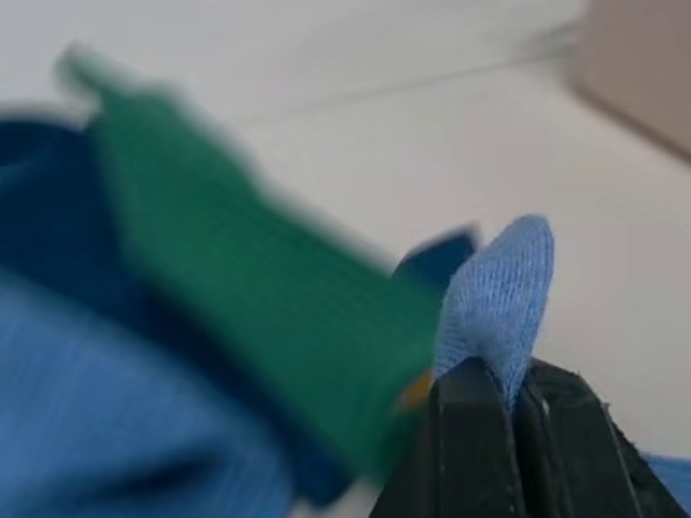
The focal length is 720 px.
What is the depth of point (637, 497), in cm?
6.6
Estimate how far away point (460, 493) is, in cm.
6.4
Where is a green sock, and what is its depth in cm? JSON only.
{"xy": [267, 287], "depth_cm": 16.4}
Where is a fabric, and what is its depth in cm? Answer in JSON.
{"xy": [64, 499], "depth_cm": 13.4}
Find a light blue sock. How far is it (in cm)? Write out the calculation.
Location: (497, 296)
Edge pixels: (449, 289), (542, 316)
Apparent size = √((542 - 449)² + (316 - 289)²) = 97 px
Actual size ≈ 1.3 cm
Distance = focal length · actual size / apparent size = 720 · 1.3 / 97 = 9.6 cm
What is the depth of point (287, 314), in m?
0.161
